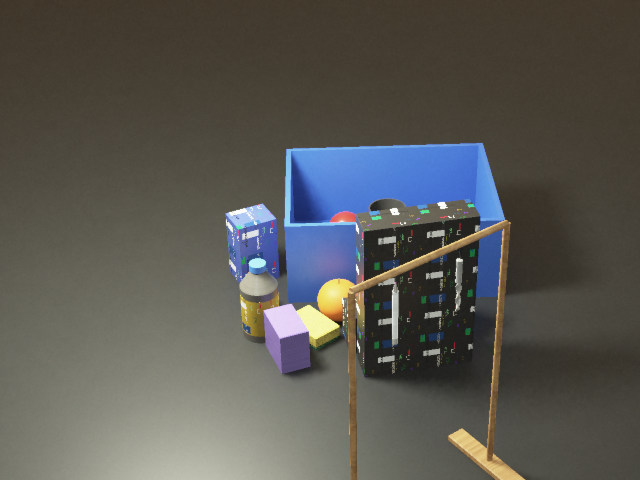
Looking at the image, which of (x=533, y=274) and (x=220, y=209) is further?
(x=220, y=209)

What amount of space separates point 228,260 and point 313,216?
0.727ft

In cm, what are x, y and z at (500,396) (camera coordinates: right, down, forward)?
(30.3, 26.3, 188.7)

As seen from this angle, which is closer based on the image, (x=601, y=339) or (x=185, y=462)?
(x=185, y=462)

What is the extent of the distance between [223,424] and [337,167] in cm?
67.2

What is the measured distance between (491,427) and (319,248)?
20.46 inches

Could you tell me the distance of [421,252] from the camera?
1820 millimetres

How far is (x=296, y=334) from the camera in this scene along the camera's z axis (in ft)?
6.288

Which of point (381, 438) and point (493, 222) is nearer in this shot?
point (381, 438)

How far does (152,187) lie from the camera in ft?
8.249

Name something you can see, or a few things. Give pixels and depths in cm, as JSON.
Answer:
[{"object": "block", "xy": [287, 338], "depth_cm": 191.4}, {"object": "bottle", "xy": [257, 299], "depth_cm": 197.4}]

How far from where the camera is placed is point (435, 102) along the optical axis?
284.2cm

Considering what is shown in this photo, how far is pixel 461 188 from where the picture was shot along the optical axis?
7.660ft

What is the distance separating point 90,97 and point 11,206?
1.816 ft

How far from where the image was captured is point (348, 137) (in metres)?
2.693

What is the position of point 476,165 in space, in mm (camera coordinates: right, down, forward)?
(321, -153, 2306)

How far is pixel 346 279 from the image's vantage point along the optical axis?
210.2 cm

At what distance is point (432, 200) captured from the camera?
2349 millimetres
